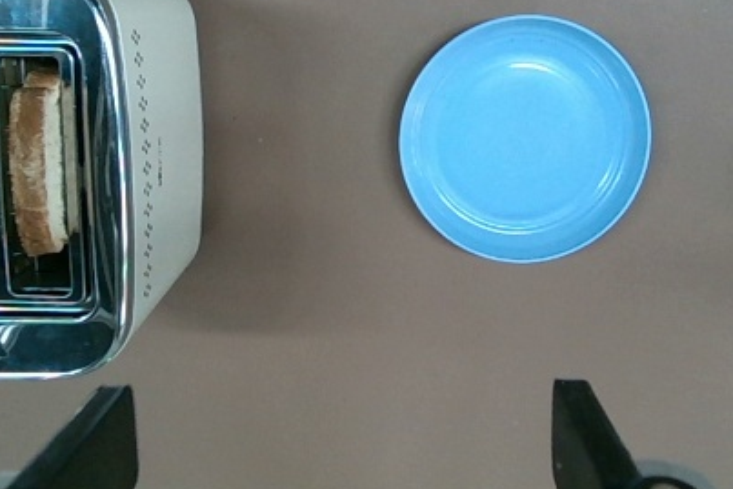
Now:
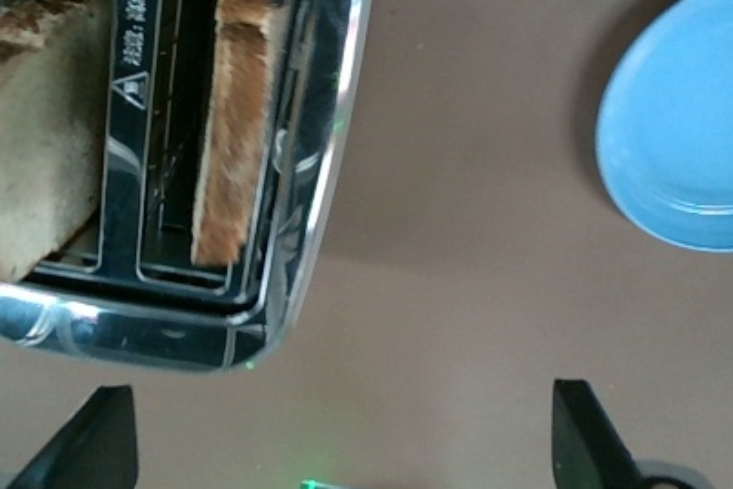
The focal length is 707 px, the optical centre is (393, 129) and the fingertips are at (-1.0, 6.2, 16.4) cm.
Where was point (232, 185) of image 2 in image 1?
[29, 178]
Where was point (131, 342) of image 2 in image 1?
[14, 351]
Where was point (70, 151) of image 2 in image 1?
out of view
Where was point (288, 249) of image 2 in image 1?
[108, 252]
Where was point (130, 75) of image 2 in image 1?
out of view
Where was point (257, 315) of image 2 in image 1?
[97, 307]
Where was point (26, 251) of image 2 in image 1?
out of view
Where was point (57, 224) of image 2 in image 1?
out of view
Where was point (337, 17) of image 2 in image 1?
[98, 76]
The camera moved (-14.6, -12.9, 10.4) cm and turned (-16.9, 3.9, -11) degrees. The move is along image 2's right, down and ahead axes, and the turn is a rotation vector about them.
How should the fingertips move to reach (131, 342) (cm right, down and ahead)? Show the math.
In image 1: (14, 351)
Lens distortion: small
With the camera's turn undone = (14, 351) rotated by (16.9, -3.9, 11) degrees = (-53, 61)
Parallax in y = 61 - 342 = -281 px
Pixels from centre = 61 - 129 = -68 px
Depth = (focal length * move down - pixels from centre * move ahead) / parallax = (707 * (-12.9) - (-68) * 10.4) / (-281) = (-9120.3 - (-707.2)) / (-281) = -8413.1 / (-281) = 29.9 cm
Right of the camera = (x - centre x) * depth / focal length = (131 - 393) * 29.9 / 707 = -11.1 cm
Down from the camera = (y - centre y) * depth / focal length = (342 - 129) * 29.9 / 707 = 9.0 cm
Offset = (right, down, depth) - fingertips = (-11.1, 9.0, 29.9) - (-1.0, 6.2, 16.4) = (-10.1, 2.8, 13.5) cm
Between the fingers? no
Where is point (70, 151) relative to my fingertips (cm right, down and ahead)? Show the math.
In image 1: out of view, so can't triangulate
Depth ~ 27.1 cm
Right of the camera = (x - centre x) * depth / focal length = (70 - 393) * 27.1 / 707 = -12.4 cm
Down from the camera = (y - centre y) * depth / focal length = (151 - 129) * 27.1 / 707 = 0.8 cm
Offset = (right, down, depth) - fingertips = (-12.4, 0.8, 27.1) - (-1.0, 6.2, 16.4) = (-11.4, -5.4, 10.7) cm
Between the fingers? no
